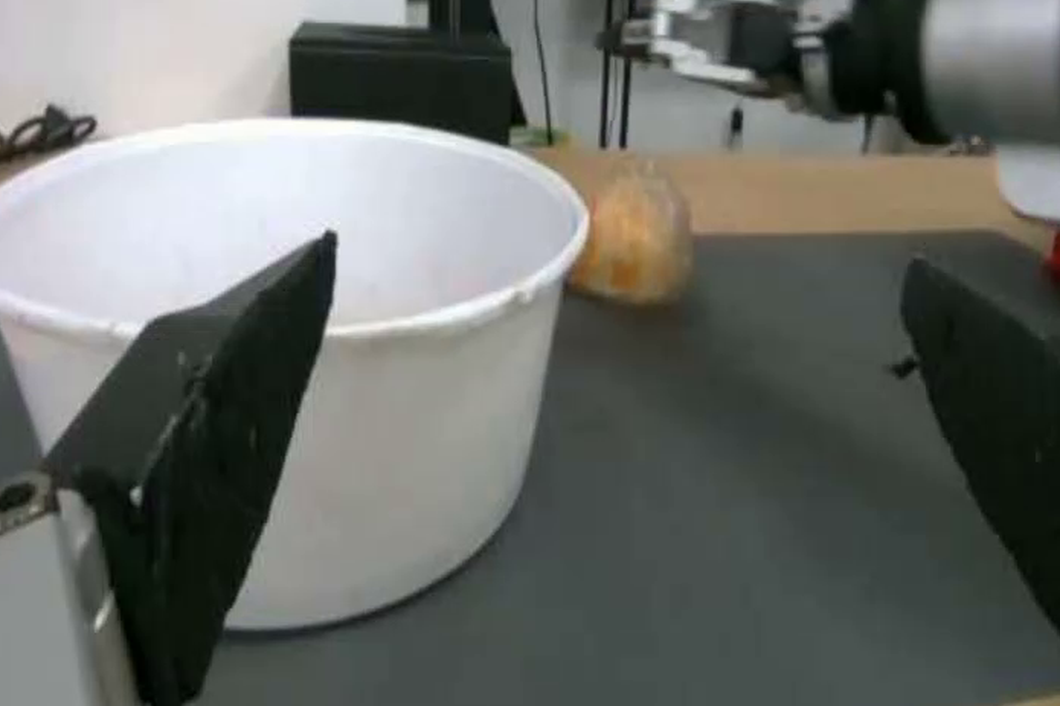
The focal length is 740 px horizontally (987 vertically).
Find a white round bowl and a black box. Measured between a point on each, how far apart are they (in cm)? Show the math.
White round bowl: at (125, 231), depth: about 34.3 cm
Black box: at (394, 75), depth: about 68.0 cm
Offset in the image plane: about 13.5 cm
Depth offset = 68.0 - 34.3 = 33.7 cm
Distance = sqrt(offset in the image plane^2 + depth offset^2) = sqrt(13.5^2 + 33.7^2) = 36.3 cm
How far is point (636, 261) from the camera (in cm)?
48.4
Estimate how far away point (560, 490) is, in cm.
33.3
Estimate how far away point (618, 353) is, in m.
0.445
